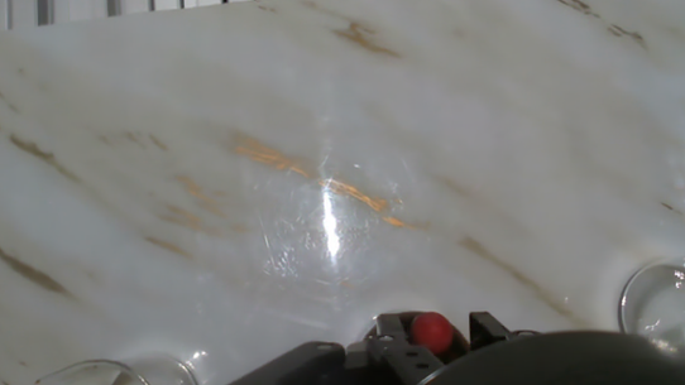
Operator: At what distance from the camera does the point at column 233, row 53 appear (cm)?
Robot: The point at column 233, row 53 sits about 35.8 centimetres away.
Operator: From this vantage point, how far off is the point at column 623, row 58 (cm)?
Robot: Close to 35.5 centimetres.
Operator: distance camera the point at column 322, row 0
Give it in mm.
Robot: I'd say 364 millimetres.
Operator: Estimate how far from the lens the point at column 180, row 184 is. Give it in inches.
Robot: 13.4 inches.
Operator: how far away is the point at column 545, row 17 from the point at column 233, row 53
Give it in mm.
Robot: They're about 196 millimetres apart.
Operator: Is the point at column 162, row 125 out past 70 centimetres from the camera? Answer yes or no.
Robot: no
